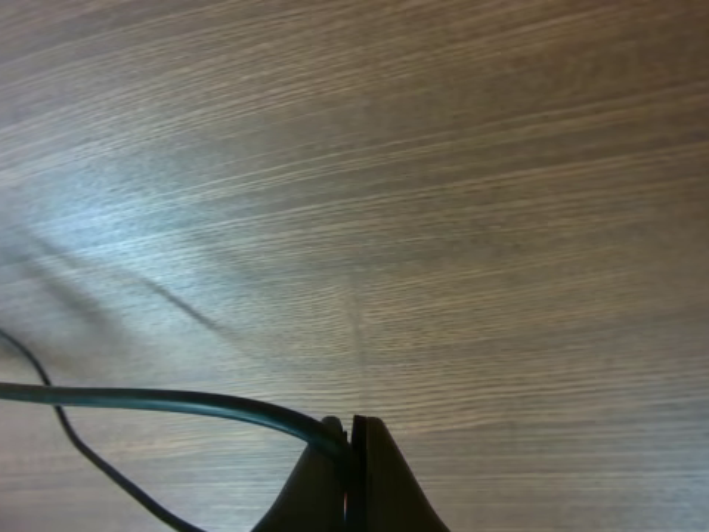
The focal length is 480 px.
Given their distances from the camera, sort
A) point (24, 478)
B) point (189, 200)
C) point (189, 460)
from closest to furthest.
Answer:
point (189, 200) → point (189, 460) → point (24, 478)

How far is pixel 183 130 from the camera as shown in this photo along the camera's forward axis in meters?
0.30

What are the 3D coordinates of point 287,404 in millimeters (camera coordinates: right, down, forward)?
(-43, 88, 304)

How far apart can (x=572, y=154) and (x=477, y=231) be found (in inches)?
2.45

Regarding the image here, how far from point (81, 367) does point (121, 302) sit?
0.200 ft

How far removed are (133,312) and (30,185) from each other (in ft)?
0.38

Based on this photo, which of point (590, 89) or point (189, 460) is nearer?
point (590, 89)

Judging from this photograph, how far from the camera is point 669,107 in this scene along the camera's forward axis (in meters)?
0.24

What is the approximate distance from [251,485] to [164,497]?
0.07m

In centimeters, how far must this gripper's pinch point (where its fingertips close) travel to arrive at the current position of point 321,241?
19.8

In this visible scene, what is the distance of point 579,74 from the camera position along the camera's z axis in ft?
0.80

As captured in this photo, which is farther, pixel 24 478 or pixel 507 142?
pixel 24 478

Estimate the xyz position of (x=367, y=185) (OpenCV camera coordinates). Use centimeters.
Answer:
(0.7, -4.6, 27.5)

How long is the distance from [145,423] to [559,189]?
304 millimetres

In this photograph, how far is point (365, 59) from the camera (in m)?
0.27

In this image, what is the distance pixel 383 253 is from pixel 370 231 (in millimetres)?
15

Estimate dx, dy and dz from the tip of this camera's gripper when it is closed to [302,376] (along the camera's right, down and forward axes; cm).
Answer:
(-3.2, 3.4, 20.5)

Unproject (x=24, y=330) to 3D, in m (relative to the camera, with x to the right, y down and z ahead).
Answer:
(-0.239, 0.047, 0.344)

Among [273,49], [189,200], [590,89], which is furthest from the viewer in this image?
[189,200]

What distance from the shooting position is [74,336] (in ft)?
1.10

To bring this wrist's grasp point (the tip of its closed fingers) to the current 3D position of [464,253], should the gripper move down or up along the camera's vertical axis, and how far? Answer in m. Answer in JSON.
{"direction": "up", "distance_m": 0.042}

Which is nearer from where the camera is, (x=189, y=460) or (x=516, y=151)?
(x=516, y=151)

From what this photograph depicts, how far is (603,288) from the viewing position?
10.02 inches

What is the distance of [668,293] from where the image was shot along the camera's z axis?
0.25m

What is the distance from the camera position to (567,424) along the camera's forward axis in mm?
268

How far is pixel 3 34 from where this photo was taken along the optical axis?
31.6 centimetres

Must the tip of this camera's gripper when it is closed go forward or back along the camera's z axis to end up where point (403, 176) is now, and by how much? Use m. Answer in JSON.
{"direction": "forward", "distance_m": 0.175}
